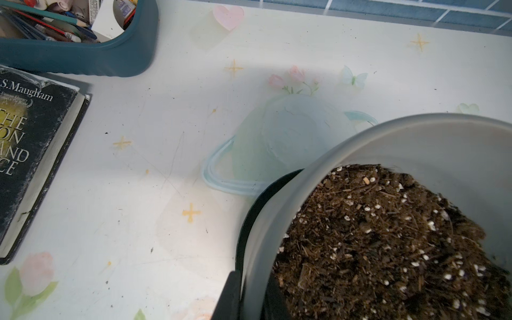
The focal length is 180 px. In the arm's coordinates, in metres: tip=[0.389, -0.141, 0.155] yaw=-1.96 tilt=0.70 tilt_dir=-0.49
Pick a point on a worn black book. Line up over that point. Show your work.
Worn black book: pixel (43, 106)
Going straight down, the gripper lands at: (250, 272)
Error right in the image ≈ -0.258 m
Error up in the image ≈ 0.161 m
Image right, in the arm's axes = (cos(yaw), sin(yaw)) = (cos(-1.96), sin(-1.96)) = (-0.379, -0.925)
Image up, in the arm's axes = (-sin(yaw), cos(yaw)) = (0.925, -0.379)
Move = error right × image right + error up × image up = -0.258 × (-0.379, -0.925) + 0.161 × (0.925, -0.379) = (0.247, 0.178) m
Goal = tip + move = (0.389, -0.141) + (0.247, 0.178) = (0.636, 0.037) m
Length of the move = √(0.247² + 0.178²) = 0.304 m
Already lined up (within 0.02 m)? 0.304 ≥ 0.02, so no
